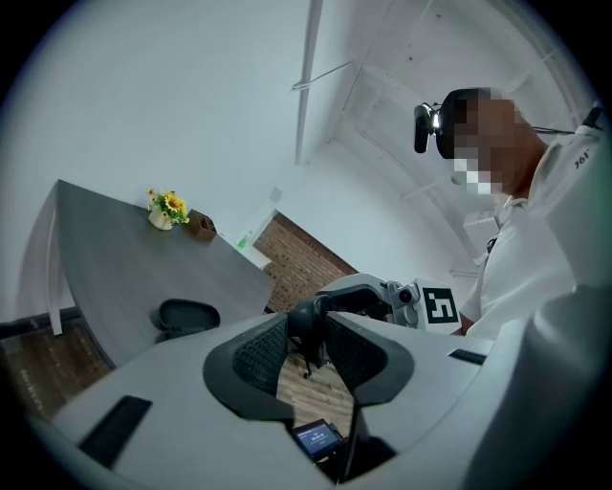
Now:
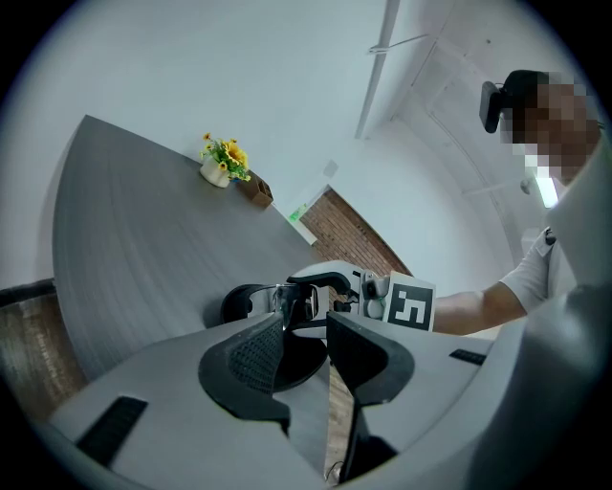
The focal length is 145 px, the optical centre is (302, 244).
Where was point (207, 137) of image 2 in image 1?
[150, 192]
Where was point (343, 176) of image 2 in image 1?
[289, 199]
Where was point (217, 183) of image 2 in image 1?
[162, 227]
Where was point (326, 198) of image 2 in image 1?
[276, 222]
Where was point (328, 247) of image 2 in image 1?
[284, 267]
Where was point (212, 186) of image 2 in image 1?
[159, 230]
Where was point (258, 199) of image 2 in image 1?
[202, 234]
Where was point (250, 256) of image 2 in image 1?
[185, 284]
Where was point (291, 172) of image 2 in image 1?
[235, 204]
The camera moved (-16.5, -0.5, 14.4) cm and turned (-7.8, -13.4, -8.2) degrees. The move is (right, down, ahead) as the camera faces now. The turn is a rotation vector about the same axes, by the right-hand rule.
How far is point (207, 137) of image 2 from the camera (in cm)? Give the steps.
Match in image 1: (150, 192)
Lens distortion: too large to triangulate
Depth by eye ≈ 37.0 cm
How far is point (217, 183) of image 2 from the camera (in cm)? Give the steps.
Match in image 1: (162, 227)
Lens distortion: too large to triangulate
Depth by eye ≈ 47.5 cm
